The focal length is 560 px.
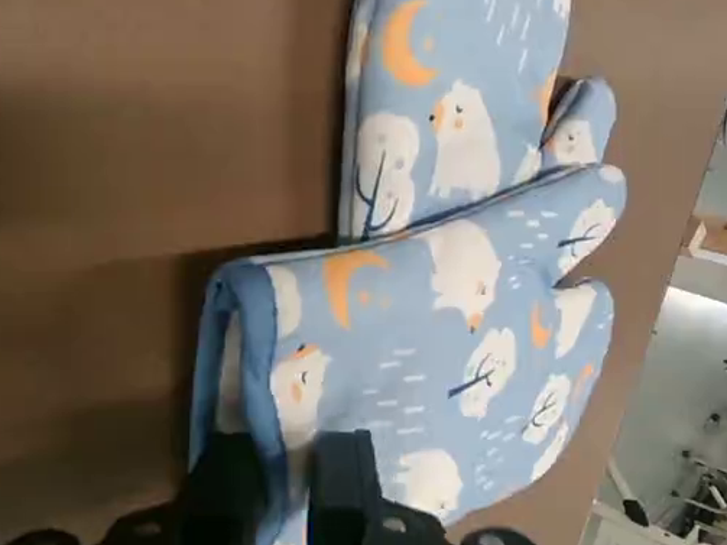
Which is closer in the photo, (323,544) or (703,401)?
(323,544)

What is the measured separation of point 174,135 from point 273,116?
0.104 feet

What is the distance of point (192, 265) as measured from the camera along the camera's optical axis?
16.2 centimetres

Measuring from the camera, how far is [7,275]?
129 millimetres

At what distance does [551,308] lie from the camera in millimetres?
246

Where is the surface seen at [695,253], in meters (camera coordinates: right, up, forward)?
(0.979, 0.054, 1.702)

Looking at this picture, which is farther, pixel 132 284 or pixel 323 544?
pixel 132 284

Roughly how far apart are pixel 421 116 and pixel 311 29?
0.139 ft

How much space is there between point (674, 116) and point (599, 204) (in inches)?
6.21

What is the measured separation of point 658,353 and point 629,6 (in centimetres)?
310.9

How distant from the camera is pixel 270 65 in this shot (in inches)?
6.28

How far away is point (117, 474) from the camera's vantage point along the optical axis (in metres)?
0.166

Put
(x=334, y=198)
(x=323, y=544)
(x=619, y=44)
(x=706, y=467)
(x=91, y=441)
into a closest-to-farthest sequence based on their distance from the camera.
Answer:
(x=323, y=544)
(x=91, y=441)
(x=334, y=198)
(x=619, y=44)
(x=706, y=467)

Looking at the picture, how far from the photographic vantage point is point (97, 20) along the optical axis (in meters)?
0.126

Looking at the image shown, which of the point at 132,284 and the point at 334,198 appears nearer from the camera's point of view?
the point at 132,284

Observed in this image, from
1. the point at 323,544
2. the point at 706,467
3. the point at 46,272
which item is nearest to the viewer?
the point at 323,544

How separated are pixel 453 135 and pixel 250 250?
79 millimetres

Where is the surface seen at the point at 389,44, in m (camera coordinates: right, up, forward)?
(0.007, 0.066, 0.163)

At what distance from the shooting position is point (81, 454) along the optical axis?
15.6cm

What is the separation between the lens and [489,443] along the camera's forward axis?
0.234 metres

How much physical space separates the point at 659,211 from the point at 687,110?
67mm

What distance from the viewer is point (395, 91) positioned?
169 millimetres

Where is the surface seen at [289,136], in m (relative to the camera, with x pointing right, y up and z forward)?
(-0.023, 0.042, 0.172)
